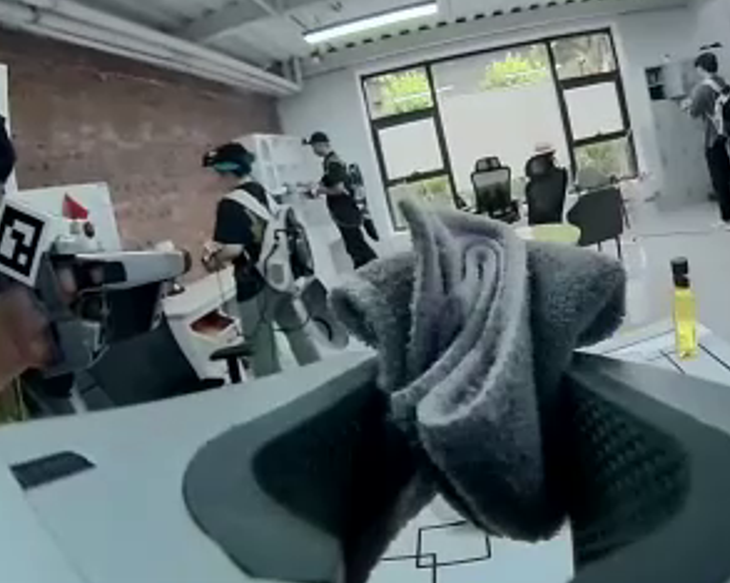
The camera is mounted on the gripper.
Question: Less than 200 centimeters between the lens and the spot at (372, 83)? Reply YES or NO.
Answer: NO

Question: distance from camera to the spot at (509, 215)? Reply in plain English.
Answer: Looking through the camera, the spot at (509, 215) is about 421 centimeters away.

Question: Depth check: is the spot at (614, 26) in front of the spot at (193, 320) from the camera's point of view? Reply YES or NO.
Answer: NO

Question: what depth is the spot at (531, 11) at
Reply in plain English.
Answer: The photo places the spot at (531, 11) at a depth of 345 centimeters.

